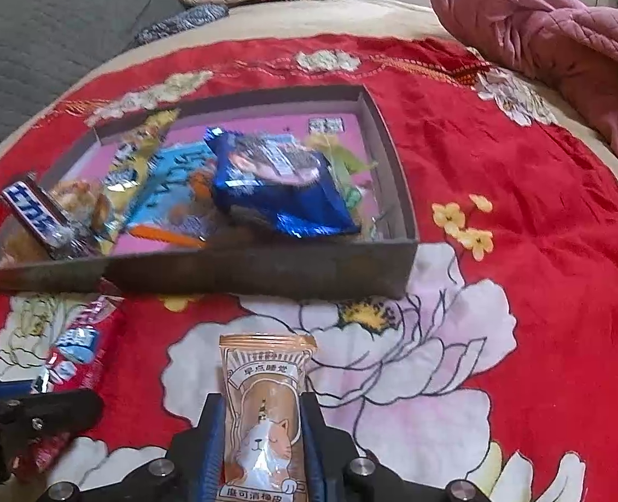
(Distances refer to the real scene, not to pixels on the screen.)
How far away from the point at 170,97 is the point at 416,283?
406 mm

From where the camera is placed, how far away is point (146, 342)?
146 millimetres

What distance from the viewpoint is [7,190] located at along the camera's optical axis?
156 mm

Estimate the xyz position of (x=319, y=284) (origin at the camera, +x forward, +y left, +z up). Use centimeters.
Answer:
(15.9, -0.5, -1.6)

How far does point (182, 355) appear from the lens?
5.57 inches

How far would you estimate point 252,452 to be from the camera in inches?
3.28

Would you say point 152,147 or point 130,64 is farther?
point 130,64

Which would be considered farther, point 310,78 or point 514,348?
point 310,78

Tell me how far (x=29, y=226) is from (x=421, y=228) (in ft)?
0.81

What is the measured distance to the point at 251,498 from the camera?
0.08 meters

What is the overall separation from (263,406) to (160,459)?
3.8 centimetres

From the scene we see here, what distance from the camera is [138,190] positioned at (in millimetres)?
216

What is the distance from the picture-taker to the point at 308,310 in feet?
0.51

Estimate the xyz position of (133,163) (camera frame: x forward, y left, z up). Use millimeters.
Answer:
(210, 120, 67)

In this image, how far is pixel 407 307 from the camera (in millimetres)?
154

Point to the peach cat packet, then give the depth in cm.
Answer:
(267, 426), 9.1 cm

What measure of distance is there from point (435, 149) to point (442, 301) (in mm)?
151

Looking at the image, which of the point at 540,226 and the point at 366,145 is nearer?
the point at 540,226
